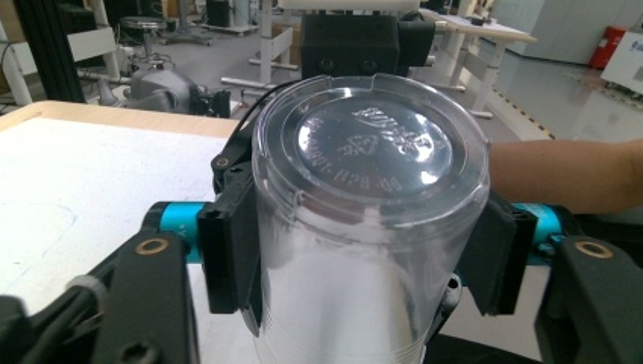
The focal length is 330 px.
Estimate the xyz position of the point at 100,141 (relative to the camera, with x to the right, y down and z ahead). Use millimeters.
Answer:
(-307, -56, 454)

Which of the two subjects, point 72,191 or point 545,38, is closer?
point 72,191

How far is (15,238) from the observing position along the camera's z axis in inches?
11.48

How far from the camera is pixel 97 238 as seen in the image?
0.996 feet

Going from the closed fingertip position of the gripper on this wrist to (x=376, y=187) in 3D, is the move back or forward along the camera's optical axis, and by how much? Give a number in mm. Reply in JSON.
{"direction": "back", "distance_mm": 49}

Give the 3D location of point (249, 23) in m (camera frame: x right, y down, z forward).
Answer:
(-1.046, -2.292, 4.738)

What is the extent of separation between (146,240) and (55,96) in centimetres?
143.3

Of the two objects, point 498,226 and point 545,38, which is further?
point 545,38

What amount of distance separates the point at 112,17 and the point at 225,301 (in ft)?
10.73

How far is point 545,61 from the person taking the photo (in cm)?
492.8

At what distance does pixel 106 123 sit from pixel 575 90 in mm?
4753

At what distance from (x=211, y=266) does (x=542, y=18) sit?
18.535 feet

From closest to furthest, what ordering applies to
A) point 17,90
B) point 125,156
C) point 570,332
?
point 570,332, point 125,156, point 17,90

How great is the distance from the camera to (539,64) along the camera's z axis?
4.84m

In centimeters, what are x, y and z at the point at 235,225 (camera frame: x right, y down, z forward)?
(-1.9, 1.0, 7.4)

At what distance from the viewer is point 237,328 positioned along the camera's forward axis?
0.24 meters

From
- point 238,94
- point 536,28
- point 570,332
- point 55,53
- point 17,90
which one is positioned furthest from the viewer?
point 536,28

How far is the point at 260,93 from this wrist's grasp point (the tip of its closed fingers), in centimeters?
255.5

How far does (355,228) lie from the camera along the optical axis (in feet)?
0.20

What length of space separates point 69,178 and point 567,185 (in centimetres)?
52.5

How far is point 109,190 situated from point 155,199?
0.180 feet

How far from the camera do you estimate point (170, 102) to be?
180.2cm

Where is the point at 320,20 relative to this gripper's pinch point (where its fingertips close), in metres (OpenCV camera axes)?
(-0.010, -0.085, 0.044)

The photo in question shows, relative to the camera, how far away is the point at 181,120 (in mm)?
566

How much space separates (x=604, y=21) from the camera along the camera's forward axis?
4340 millimetres

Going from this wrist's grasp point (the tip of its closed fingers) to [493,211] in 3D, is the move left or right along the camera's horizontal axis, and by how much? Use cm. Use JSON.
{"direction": "right", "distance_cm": 3.0}

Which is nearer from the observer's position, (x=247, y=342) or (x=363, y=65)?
(x=363, y=65)
